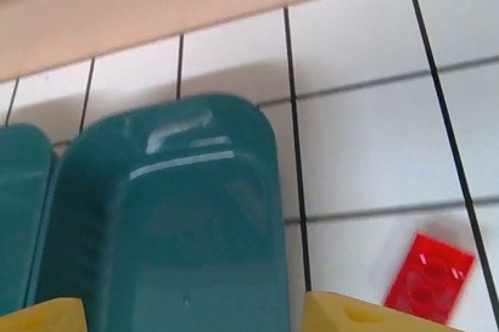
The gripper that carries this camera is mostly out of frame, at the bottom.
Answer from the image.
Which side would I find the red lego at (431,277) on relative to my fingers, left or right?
Going by the photo, right.

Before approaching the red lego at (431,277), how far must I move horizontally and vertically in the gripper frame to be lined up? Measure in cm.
It's 13cm to the right and 11cm down.

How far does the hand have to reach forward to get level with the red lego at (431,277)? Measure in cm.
Approx. 13cm.

